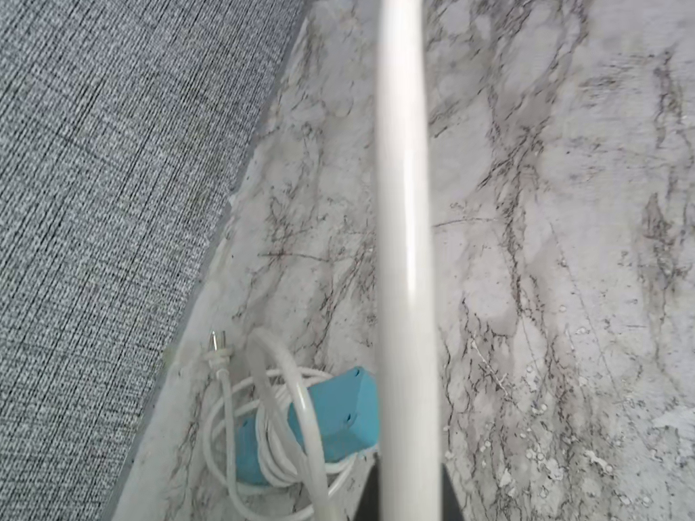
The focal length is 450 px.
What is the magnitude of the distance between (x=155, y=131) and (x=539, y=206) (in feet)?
1.448

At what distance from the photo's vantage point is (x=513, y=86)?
1.464 feet

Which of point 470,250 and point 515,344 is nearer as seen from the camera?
point 515,344

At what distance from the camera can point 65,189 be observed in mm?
496

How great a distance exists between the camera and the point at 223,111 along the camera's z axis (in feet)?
2.037

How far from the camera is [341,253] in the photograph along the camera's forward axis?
484 mm

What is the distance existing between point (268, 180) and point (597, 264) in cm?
39.0

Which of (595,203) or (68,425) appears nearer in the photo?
(595,203)

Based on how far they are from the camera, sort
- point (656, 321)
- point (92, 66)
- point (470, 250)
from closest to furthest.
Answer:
point (656, 321)
point (470, 250)
point (92, 66)

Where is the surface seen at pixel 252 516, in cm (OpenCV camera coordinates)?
(-7.1, 18.7, 38.0)

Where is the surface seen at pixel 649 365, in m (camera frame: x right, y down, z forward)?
(0.220, 0.071, 0.313)

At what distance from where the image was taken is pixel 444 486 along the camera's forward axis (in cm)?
7.3

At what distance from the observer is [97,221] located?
1.714ft

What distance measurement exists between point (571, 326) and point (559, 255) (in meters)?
0.057

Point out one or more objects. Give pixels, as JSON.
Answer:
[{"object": "cord", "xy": [405, 165]}]

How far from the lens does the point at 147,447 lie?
1.730ft

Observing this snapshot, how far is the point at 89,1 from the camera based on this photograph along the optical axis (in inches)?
19.12

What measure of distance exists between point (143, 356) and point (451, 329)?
379mm
